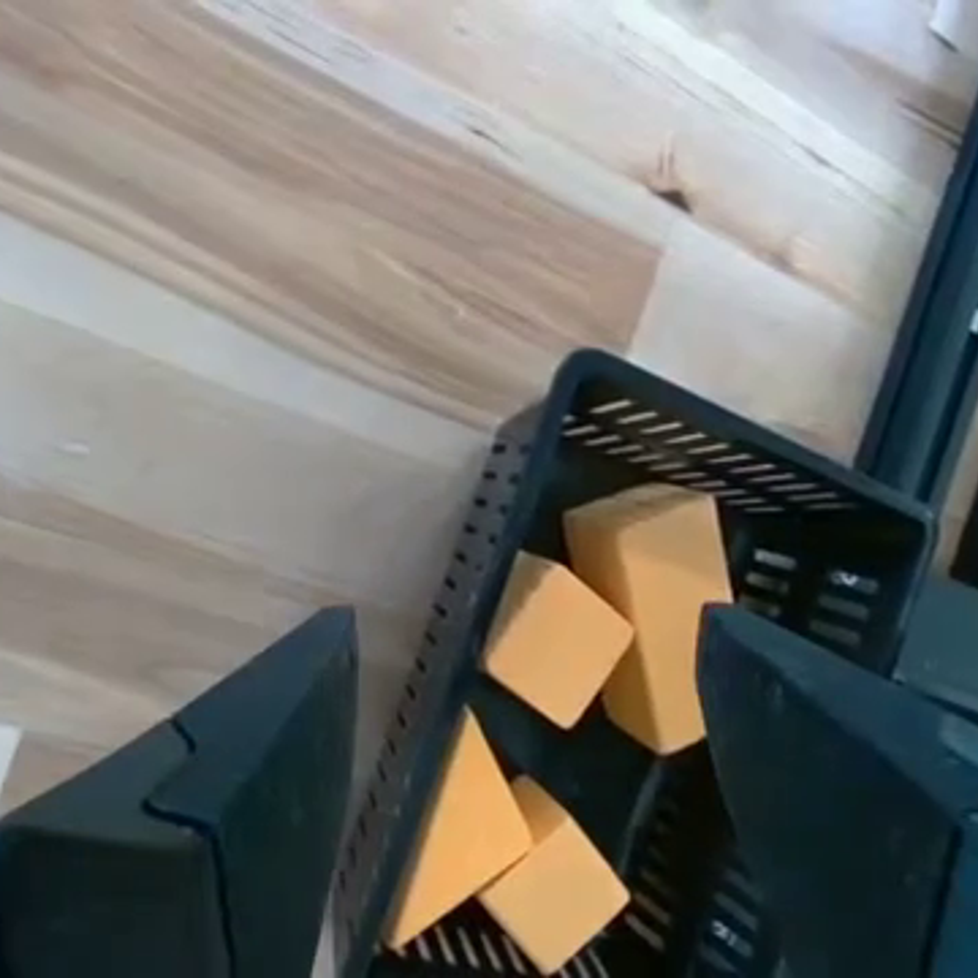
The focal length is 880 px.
> gripper to the black bin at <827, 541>: go left or go right?
right
> pointing at the orange block at <555, 900>: required horizontal and vertical move
In cm, please. Round it. Just the number. Use signs: + is right and down.
1, 11
> Determine if the end effector, advanced 30 centimetres along its pointing direction, would still be short of the black bin.
No.
